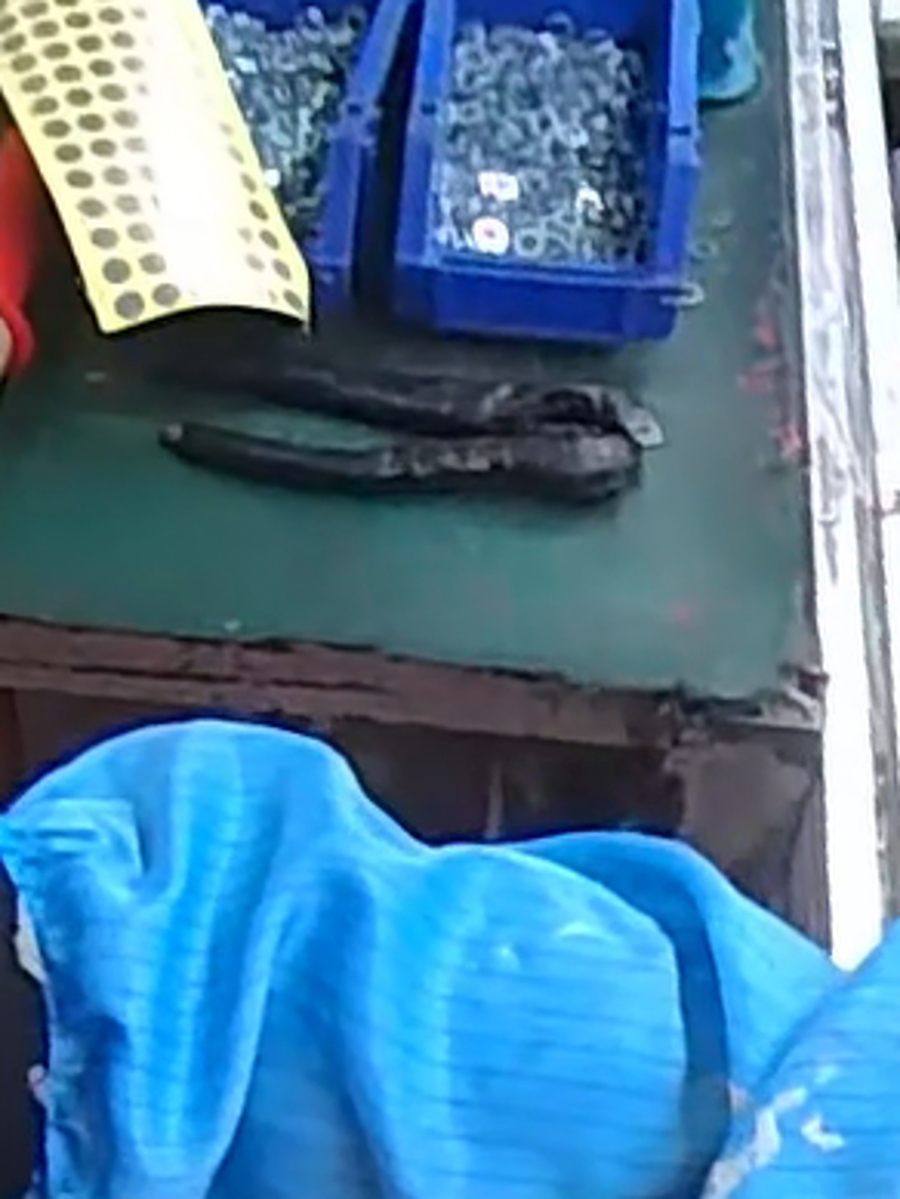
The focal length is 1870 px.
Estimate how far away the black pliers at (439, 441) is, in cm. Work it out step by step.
Edges: (162, 431), (642, 469)
Physical size across the line of sight ≈ 16.1 cm
Size in the image = √((642 - 162)² + (469 - 431)²) = 482 px
Distance = focal length × physical size / size in the image = 1870 × 16.1 / 482 = 62.5 cm
